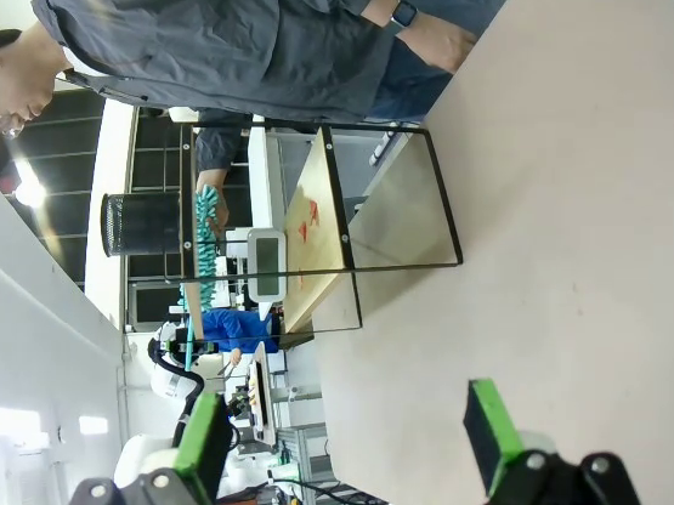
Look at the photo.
Question: Depth of the spot at x=158, y=418 minus depth of the spot at x=521, y=200, in inches?
Answer: 164.0in

Question: The spot at x=617, y=80 is how far from the spot at x=361, y=260, in inches?
Answer: 25.4in

Question: Does the camera see the spot at x=165, y=28 from a shorter distance than the spot at x=361, y=260?
Answer: yes

Question: Identify the one closer to the camera: the spot at x=547, y=390 or the spot at x=482, y=283.
Answer: the spot at x=547, y=390

